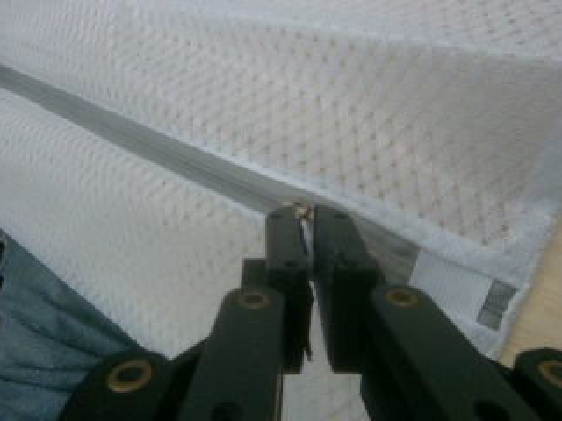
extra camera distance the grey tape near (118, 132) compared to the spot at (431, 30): 67 mm
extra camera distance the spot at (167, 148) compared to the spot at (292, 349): 117 mm
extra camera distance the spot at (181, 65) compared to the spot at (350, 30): 40 mm
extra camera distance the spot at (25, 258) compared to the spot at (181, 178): 103 mm
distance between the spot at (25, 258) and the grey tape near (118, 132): 156 mm
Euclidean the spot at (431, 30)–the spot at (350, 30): 32 mm
